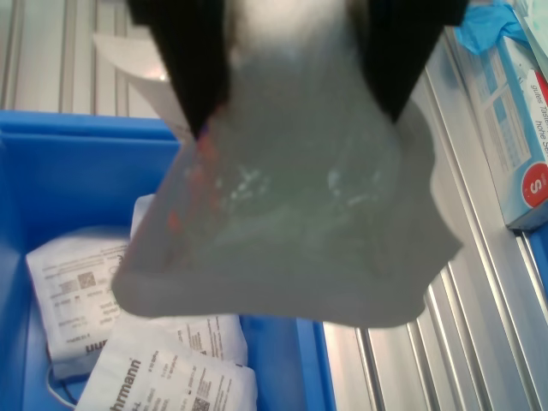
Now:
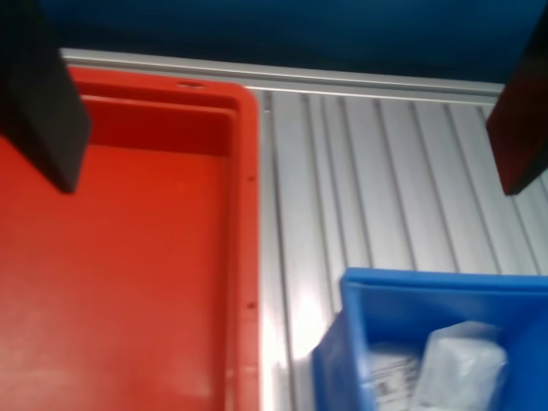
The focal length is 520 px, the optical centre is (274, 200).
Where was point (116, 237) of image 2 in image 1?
out of view
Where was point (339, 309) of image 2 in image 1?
hidden
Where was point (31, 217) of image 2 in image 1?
out of view
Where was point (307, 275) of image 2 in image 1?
hidden
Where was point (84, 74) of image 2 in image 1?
out of view
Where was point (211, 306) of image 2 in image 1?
out of view
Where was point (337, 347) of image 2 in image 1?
out of view
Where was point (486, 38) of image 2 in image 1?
out of view
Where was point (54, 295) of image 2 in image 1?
out of view
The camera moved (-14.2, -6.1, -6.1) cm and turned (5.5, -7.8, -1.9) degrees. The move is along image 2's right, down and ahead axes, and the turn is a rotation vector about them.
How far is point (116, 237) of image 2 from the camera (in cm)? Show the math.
In image 1: out of view, so can't triangulate
Depth by eye: about 43.8 cm
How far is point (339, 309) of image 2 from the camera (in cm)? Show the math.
In image 1: hidden, so can't triangulate
Depth by eye: about 43.5 cm
